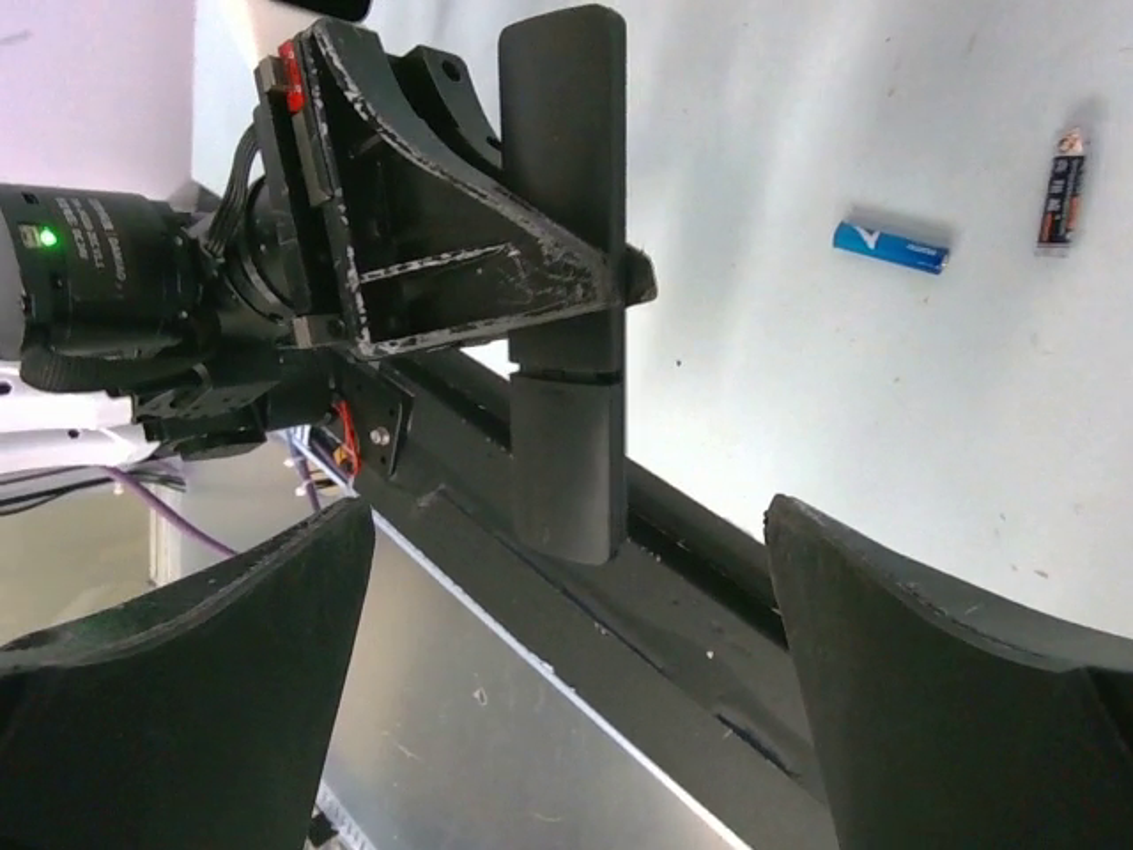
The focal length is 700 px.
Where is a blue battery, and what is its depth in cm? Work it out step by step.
Position in the image: (852, 238)
Edge pixels: (834, 232), (945, 263)
Size in pixels = sqrt((945 - 834)**2 + (263 - 232)**2) = 115 px
Actual size ~ 4.3 cm
Depth = focal length * actual size / size in pixels = 700 * 4.3 / 115 = 26.2 cm
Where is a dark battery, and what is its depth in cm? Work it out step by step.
Position in the image: (1068, 167)
Edge pixels: (1054, 254), (1075, 128)
Size in pixels = sqrt((1075 - 1054)**2 + (254 - 128)**2) = 128 px
Actual size ~ 4.0 cm
Depth = focal length * actual size / size in pixels = 700 * 4.0 / 128 = 21.9 cm
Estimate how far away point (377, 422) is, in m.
0.501
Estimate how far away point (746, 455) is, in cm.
33.4
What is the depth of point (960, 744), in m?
0.075
